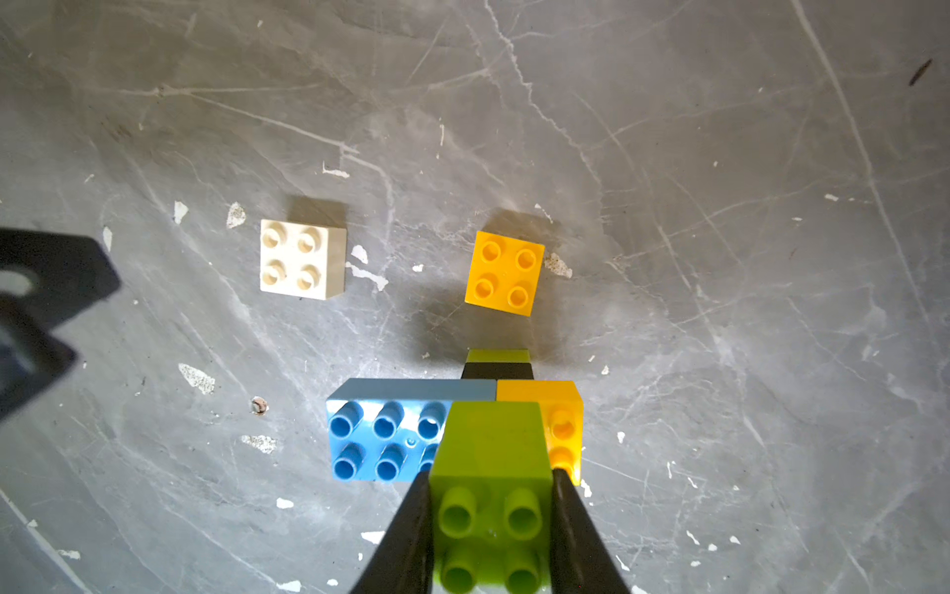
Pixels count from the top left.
Q: To pick up the loose yellow brick at x=503, y=272, how wide is it across, in mm? Answer in JSON.
A: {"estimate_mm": 28}
Q: Which is nearer to the camera, would you say: the white brick at x=300, y=259 or the lime green brick at x=492, y=437? Answer in JSON.
A: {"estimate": "lime green brick"}
Q: What depth would a depth sensor at the camera report for the blue brick at x=384, y=437, in mm? Answer in JSON.
A: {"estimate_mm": 119}
